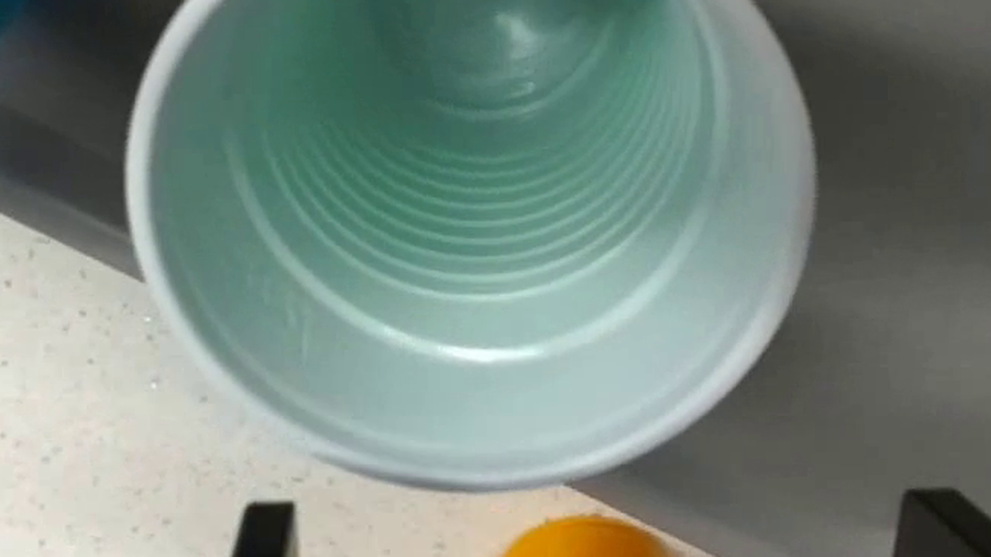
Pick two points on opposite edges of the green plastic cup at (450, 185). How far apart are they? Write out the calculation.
True size ≈ 9.0 cm
Opposite edges: (128, 185), (812, 185)
Apparent size = 812 - 128 = 684 px
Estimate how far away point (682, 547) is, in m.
0.348
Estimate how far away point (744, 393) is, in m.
0.306
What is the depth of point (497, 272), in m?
0.210
